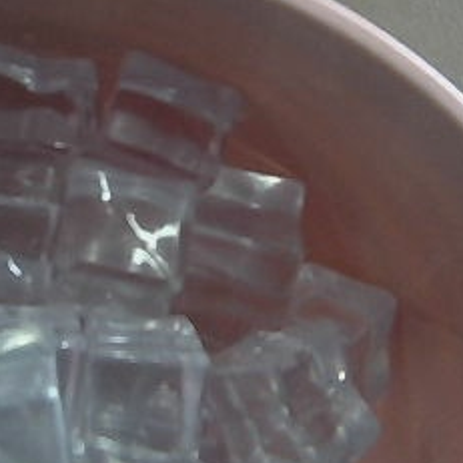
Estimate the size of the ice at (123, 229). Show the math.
True span ≈ 2.5 cm
Opposite edges: (110, 308), (133, 173)
Span in the image = √((133 − 110)² + (308 − 173)²) = 137 px
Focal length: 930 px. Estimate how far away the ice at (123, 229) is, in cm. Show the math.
Depth = focal length × true span / span in the image = 930 × 2.5 / 137 = 17.0 cm
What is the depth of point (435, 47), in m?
0.232
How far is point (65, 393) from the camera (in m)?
0.162
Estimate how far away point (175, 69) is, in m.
0.163
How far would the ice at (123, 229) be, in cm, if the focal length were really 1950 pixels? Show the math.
Depth = focal length × true span / span in the image = 1950 × 2.5 / 137 = 35.6 cm
